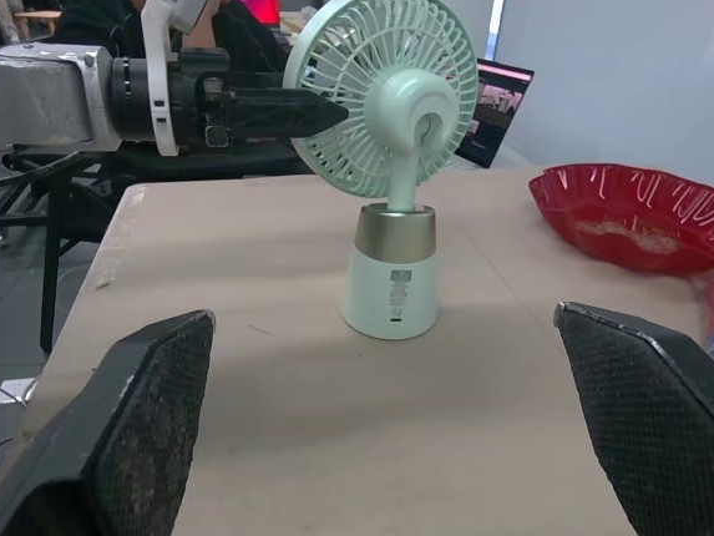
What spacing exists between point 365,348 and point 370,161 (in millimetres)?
140

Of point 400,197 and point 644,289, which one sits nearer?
point 400,197

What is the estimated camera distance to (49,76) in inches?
9.63

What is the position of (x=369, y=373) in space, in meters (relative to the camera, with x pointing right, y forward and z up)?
(0.009, 0.352, -0.076)

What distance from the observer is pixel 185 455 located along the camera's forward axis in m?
0.08

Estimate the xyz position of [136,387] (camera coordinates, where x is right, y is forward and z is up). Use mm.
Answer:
(-30, 66, -16)

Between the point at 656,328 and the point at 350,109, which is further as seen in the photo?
the point at 350,109

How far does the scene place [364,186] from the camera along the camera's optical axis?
1.150 ft

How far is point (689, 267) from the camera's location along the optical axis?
459 mm

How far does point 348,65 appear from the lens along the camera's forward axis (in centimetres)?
29.9

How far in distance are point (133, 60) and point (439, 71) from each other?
0.606 ft

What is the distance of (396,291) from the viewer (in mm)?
361

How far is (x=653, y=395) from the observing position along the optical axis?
0.07 m

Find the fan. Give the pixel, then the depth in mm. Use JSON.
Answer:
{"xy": [393, 228], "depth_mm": 344}

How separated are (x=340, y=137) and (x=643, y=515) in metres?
0.28

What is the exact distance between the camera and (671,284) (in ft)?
1.60

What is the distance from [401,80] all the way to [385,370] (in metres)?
0.20
